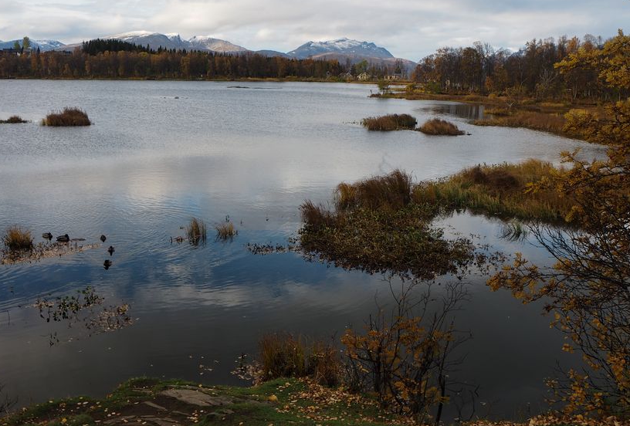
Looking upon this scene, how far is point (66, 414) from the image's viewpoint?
10408mm

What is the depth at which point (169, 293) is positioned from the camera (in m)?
18.1

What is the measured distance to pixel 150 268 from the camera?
20256mm

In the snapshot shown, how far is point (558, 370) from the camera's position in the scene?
1392 cm

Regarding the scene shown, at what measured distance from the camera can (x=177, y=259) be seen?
21.3 meters

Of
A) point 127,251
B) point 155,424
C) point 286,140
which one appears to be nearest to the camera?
point 155,424

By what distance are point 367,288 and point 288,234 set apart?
6.82 meters

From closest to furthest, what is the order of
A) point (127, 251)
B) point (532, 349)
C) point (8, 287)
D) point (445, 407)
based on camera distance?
point (445, 407) < point (532, 349) < point (8, 287) < point (127, 251)

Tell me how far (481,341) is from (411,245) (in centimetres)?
711

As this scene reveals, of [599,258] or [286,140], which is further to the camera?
[286,140]

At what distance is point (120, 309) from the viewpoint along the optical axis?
16700 millimetres

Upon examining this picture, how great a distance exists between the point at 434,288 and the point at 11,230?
17.5m

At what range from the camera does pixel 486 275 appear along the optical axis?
2038 centimetres

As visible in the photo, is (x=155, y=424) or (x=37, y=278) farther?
(x=37, y=278)

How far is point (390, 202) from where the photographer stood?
27.7 m

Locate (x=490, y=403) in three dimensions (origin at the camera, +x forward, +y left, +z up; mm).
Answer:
(12489, -4125, -4474)

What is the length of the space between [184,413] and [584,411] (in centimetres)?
807

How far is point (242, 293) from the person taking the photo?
18.5m

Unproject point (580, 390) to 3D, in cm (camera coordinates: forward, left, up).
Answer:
(958, -476, -320)

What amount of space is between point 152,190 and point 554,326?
24.0 m

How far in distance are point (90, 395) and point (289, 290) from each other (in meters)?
8.03

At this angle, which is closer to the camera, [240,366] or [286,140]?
[240,366]

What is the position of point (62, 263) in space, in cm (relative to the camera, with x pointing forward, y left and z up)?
(2044, 986, -197)
